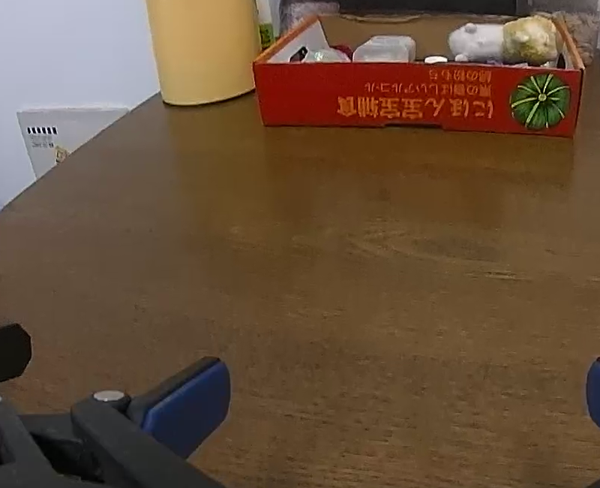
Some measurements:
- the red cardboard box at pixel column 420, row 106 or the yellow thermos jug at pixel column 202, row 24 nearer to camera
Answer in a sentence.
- For the red cardboard box at pixel column 420, row 106 versus the yellow thermos jug at pixel column 202, row 24, closer to the camera is the red cardboard box.
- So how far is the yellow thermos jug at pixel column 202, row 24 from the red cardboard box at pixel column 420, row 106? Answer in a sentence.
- A string stretched from the yellow thermos jug at pixel column 202, row 24 to the red cardboard box at pixel column 420, row 106 would measure 28.0 cm.
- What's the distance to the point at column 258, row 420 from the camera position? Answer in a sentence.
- The photo places the point at column 258, row 420 at a depth of 27.9 cm.
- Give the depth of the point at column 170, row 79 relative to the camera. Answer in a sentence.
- The camera depth at the point at column 170, row 79 is 66.0 cm.
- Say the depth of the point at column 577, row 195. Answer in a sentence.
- The estimated depth of the point at column 577, row 195 from the camera is 40.1 cm.
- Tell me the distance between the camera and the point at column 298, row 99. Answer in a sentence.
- The point at column 298, row 99 is at a depth of 55.3 cm.
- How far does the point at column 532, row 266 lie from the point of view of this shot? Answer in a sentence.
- The photo places the point at column 532, row 266 at a depth of 34.2 cm.
